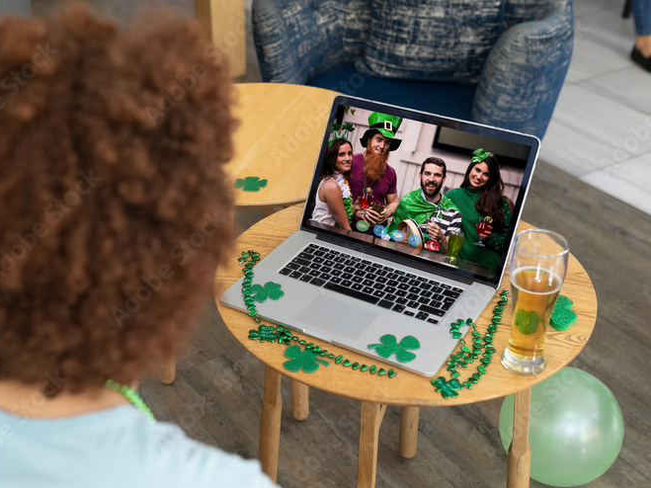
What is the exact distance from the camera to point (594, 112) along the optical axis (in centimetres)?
335

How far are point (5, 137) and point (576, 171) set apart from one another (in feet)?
8.63

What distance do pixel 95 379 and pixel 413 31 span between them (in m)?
1.98

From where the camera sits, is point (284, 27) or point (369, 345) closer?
point (369, 345)

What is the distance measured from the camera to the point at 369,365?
1.23 meters

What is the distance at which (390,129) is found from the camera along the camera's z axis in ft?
4.60

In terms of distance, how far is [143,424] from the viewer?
62cm

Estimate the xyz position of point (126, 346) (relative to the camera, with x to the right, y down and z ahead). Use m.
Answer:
(-0.15, 0.08, 0.62)

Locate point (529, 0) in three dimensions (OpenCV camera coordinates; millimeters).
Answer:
(580, -694, 2371)

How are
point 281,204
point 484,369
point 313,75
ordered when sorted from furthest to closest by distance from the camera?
point 313,75, point 281,204, point 484,369

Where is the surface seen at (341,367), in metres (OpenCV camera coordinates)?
(0.02, 0.19, 1.23)

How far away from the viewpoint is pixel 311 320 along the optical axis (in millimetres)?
1298

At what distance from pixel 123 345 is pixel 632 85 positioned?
3.38 meters

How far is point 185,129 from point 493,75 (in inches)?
66.0

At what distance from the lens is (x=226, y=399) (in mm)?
1936

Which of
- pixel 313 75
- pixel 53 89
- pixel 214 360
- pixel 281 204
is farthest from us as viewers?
pixel 313 75

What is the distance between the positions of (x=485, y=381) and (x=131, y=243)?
770mm

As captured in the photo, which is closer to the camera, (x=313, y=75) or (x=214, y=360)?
(x=214, y=360)

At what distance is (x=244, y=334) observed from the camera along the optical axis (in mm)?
1283

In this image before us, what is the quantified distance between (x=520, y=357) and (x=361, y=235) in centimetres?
36

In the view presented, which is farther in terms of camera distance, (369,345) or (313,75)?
(313,75)

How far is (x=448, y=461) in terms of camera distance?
1797 mm

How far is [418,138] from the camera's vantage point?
1.39 meters
